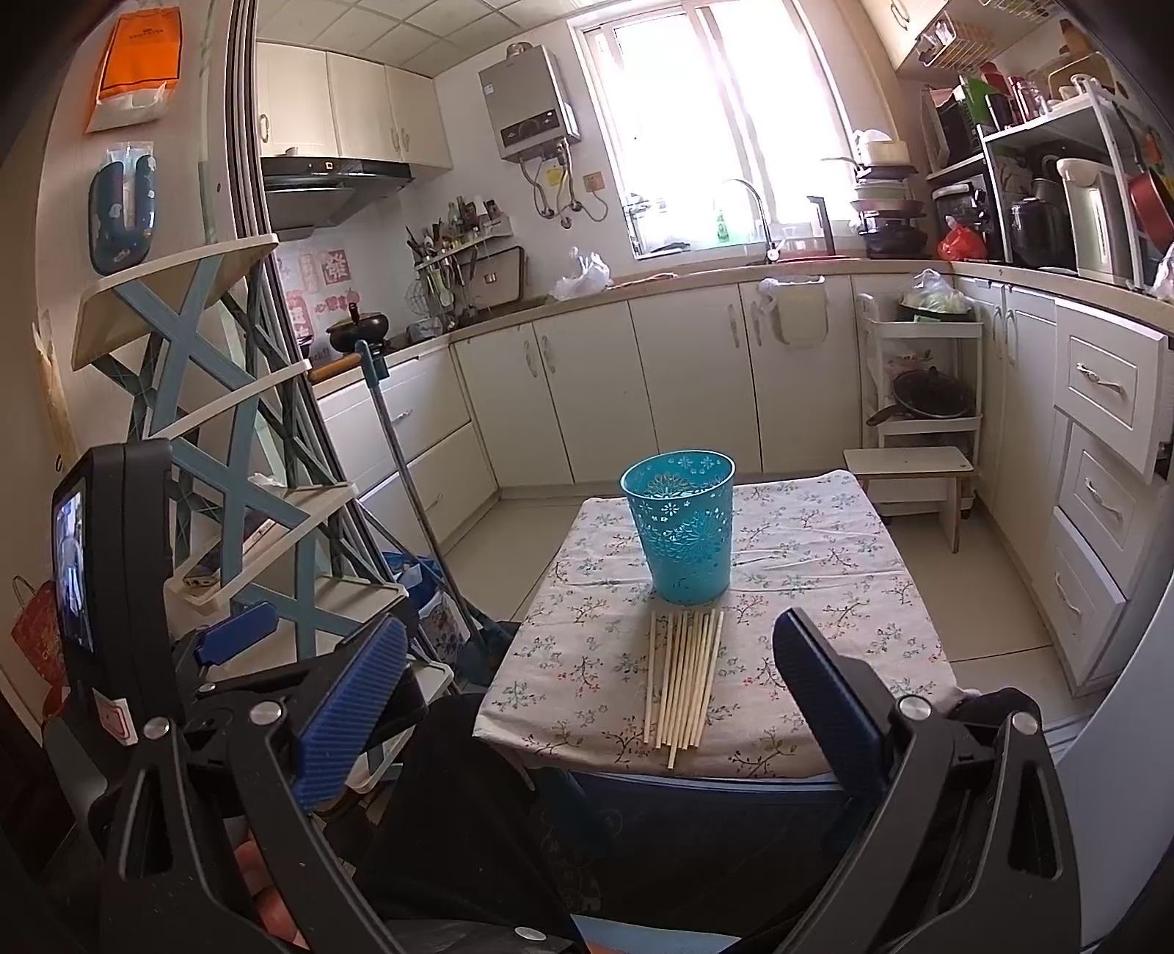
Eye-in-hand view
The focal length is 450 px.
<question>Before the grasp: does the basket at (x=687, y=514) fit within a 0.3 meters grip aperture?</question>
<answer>Yes</answer>
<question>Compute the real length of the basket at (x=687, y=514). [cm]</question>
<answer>19.3 centimeters</answer>
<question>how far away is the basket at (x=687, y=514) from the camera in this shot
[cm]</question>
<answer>47.8 centimeters</answer>
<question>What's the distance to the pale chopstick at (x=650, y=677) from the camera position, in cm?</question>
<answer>44.5 centimeters</answer>
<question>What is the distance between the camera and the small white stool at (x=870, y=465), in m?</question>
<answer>1.040 meters</answer>
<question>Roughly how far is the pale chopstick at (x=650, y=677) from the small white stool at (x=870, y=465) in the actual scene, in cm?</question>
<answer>94.5 centimeters</answer>
